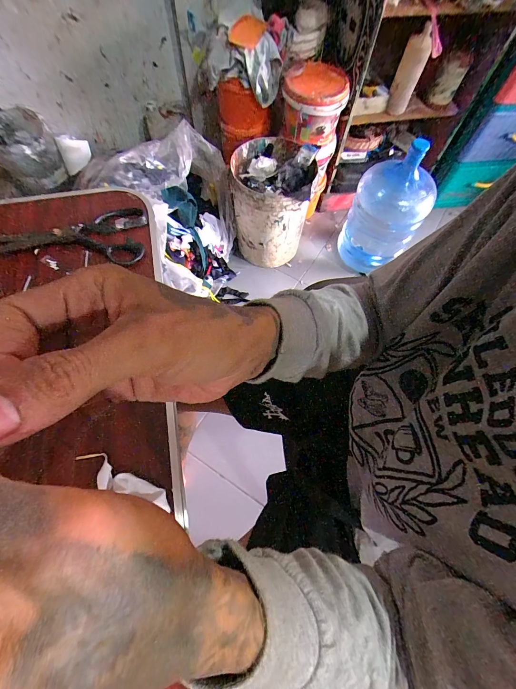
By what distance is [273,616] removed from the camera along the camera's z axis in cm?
13.5

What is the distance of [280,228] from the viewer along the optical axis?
41.23 inches

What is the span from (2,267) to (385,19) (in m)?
1.071

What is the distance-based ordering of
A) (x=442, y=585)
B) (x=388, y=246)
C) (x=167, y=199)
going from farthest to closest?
(x=388, y=246) > (x=167, y=199) > (x=442, y=585)

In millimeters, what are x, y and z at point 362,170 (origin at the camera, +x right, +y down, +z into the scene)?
(413, -686, 1177)

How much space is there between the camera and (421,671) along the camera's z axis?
0.635 feet

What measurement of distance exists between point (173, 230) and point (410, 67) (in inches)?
34.74

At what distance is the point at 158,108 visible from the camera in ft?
4.080

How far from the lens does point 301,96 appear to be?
2.712 feet

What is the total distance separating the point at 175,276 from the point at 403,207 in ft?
2.566

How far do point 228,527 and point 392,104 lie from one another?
145.8 cm

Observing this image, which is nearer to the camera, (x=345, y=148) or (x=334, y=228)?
(x=345, y=148)

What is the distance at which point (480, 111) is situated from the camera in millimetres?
959

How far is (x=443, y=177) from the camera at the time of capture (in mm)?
1119

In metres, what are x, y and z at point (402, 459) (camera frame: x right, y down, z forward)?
(0.160, 0.126, 0.329)

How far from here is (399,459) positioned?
332 millimetres

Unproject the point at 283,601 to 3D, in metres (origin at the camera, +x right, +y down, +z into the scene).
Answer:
(0.013, 0.132, 0.153)

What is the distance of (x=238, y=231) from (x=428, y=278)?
3.099 feet

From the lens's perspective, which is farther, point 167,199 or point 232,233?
point 232,233

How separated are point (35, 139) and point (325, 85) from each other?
990 millimetres

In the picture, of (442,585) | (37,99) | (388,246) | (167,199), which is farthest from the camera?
(37,99)

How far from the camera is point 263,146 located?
1.008m
